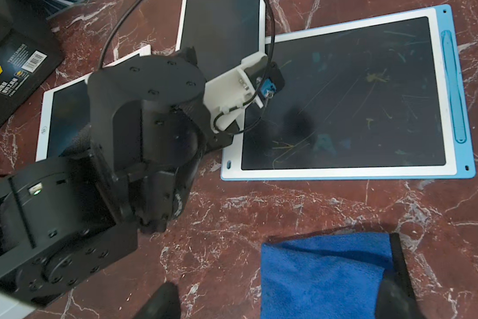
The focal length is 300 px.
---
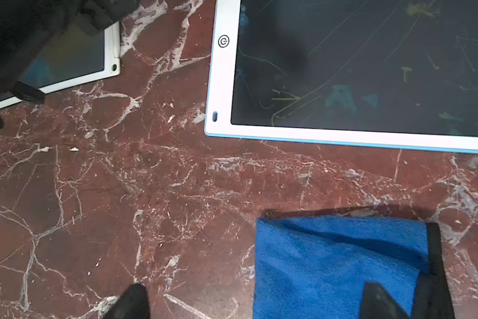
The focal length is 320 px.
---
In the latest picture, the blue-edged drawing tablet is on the right.
